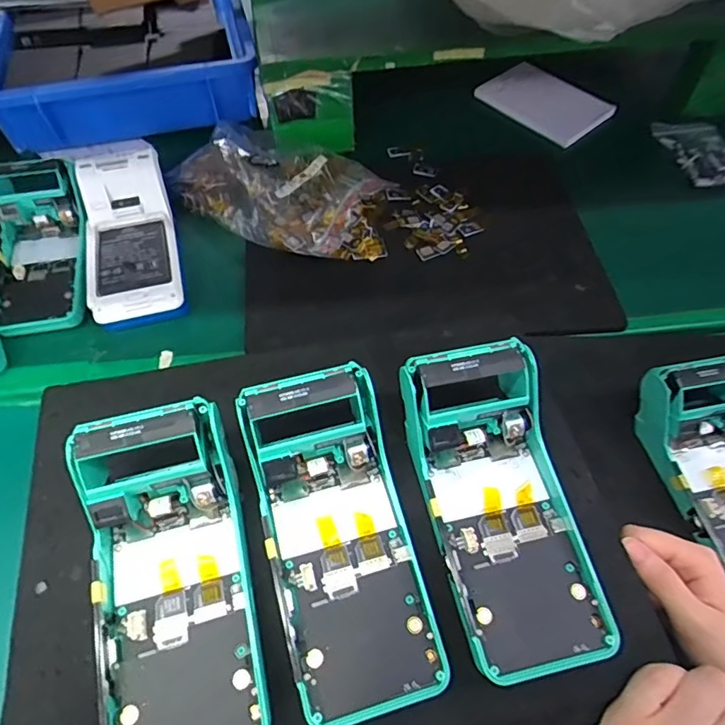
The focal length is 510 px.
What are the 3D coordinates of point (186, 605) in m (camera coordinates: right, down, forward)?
(-0.093, 0.129, 0.273)

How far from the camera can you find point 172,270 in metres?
0.47

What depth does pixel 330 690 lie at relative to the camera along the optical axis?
25.1 cm

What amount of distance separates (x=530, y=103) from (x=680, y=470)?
55.8cm

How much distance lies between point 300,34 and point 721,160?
19.19 inches

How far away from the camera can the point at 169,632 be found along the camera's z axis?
266mm

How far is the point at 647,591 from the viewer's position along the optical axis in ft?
0.97

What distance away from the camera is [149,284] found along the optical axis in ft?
1.51

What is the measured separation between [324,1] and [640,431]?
57.5 cm

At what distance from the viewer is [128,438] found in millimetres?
265

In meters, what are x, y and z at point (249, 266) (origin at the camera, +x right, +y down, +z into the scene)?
(-0.109, -0.092, 0.497)

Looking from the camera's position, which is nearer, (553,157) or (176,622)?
(176,622)

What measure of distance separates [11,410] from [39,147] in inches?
12.79

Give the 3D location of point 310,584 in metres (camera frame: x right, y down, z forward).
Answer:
(-0.028, 0.120, 0.279)

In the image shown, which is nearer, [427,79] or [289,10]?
[289,10]

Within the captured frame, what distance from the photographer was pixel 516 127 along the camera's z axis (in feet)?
2.14

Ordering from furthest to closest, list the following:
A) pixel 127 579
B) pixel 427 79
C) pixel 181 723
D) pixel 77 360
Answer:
pixel 427 79 → pixel 77 360 → pixel 127 579 → pixel 181 723

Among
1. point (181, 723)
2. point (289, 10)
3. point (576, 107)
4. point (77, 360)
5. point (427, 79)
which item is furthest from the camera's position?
point (427, 79)

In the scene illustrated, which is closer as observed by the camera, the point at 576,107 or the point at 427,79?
the point at 576,107

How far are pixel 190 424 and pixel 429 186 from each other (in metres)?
0.41

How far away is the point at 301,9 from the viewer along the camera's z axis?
0.59m

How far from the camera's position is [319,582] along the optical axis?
280mm

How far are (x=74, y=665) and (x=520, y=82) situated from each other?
2.632ft
